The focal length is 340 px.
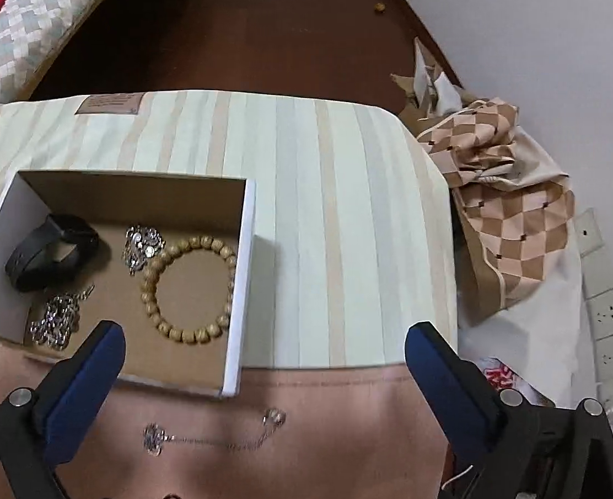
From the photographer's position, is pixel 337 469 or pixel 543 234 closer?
pixel 337 469

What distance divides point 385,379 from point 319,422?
55 mm

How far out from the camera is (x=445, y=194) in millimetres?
295

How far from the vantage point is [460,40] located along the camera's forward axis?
0.941 meters

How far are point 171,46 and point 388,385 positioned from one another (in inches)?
50.07

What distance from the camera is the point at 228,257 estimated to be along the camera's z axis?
24.2cm

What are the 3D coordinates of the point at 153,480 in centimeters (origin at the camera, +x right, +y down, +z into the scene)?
(-9.7, 16.1, 17.5)

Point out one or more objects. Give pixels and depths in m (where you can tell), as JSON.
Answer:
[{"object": "black watch strap", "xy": [52, 251]}, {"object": "pink cloth", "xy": [322, 459], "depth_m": 0.200}, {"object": "wooden bead bracelet", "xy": [190, 287]}, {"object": "thin silver chain", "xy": [247, 446]}, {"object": "open cardboard box", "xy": [241, 283], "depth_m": 0.167}, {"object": "heaped silver chain", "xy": [54, 321]}]

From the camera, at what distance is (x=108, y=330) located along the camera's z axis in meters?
0.091

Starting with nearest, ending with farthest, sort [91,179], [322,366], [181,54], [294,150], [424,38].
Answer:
1. [91,179]
2. [322,366]
3. [294,150]
4. [181,54]
5. [424,38]

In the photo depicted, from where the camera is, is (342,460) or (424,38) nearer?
(342,460)

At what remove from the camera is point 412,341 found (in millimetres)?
110

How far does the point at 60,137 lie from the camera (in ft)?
0.874

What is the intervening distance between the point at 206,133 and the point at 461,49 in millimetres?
1091

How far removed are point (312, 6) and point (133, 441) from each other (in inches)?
63.53

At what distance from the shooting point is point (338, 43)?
1.121 meters

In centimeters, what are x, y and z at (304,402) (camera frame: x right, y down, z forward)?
(0.1, 10.4, 21.5)

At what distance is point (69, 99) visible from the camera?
0.294 meters
